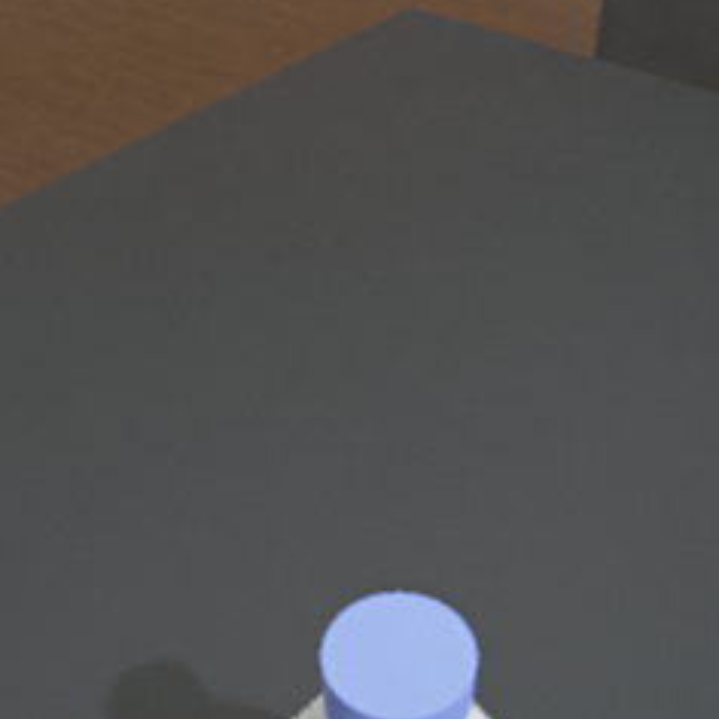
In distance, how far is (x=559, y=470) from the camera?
1.611ft

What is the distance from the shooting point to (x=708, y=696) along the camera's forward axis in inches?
15.47

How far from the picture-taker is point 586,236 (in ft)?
2.159

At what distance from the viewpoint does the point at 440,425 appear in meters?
0.516

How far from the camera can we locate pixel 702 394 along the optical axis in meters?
0.536

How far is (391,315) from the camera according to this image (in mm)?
589

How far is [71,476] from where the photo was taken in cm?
48.7

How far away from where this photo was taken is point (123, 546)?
0.454 meters
